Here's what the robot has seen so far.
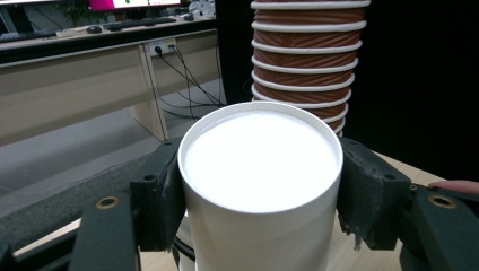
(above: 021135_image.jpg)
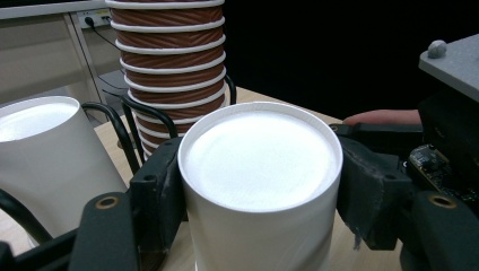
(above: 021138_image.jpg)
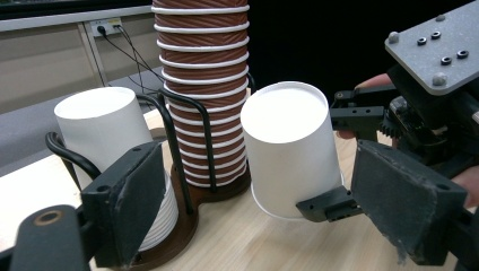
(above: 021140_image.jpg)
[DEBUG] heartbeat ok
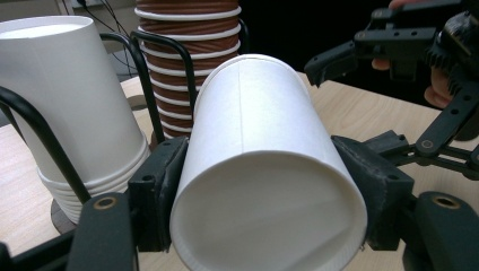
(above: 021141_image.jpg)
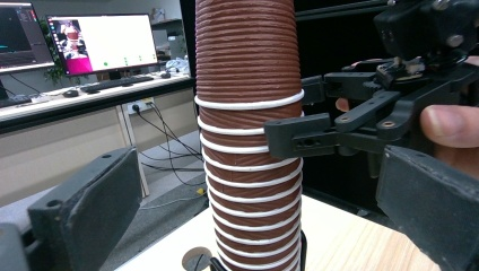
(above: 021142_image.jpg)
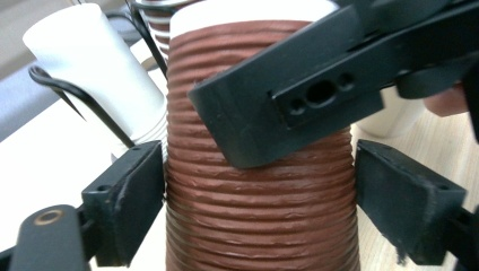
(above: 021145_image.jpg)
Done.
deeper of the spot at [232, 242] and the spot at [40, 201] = the spot at [40, 201]
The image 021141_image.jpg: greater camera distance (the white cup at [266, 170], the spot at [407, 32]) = the spot at [407, 32]
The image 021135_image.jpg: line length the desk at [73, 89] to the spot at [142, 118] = 0.61 m
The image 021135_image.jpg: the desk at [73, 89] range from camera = 1.27 m
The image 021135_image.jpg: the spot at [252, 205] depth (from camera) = 0.07 m
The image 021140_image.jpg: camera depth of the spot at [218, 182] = 0.28 m
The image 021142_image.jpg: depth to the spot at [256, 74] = 0.16 m
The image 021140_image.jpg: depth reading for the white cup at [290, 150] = 0.15 m
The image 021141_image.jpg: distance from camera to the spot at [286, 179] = 0.06 m
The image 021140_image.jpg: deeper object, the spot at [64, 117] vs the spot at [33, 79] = the spot at [33, 79]
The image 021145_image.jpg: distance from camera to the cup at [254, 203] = 0.06 m
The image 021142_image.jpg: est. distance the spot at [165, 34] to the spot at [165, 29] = 0.23 m
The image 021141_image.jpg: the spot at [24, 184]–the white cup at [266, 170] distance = 0.28 m
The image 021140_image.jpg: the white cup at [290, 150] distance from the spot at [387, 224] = 0.07 m
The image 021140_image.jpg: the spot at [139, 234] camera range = 0.08 m
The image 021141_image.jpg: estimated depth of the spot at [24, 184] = 0.24 m
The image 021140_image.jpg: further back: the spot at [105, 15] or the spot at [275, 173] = the spot at [105, 15]
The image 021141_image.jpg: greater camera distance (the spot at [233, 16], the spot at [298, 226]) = the spot at [233, 16]
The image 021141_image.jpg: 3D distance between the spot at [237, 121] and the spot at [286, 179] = 0.02 m
